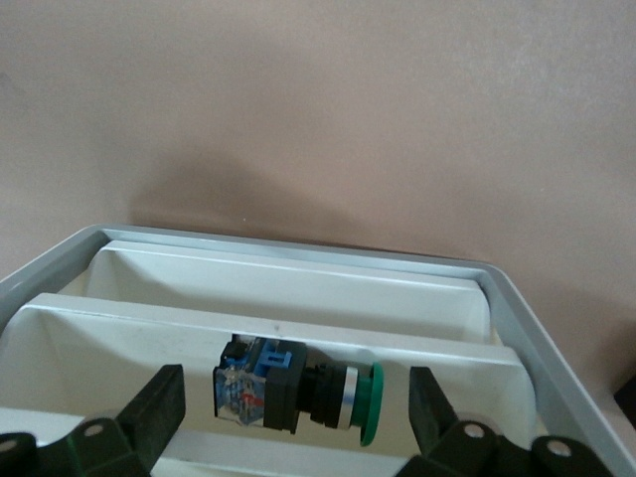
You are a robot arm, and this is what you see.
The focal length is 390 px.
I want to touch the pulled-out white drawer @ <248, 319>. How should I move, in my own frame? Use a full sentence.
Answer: Expressed in the hand's own frame, the displacement to the pulled-out white drawer @ <248, 319> is 2.6 cm left, 2.2 cm up and 3.0 cm forward.
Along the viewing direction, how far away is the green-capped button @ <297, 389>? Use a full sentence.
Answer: In camera coordinates, the green-capped button @ <297, 389> has a depth of 16.7 cm.
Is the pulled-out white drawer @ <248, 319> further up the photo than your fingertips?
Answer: Yes.
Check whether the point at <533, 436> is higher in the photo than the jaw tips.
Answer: No.
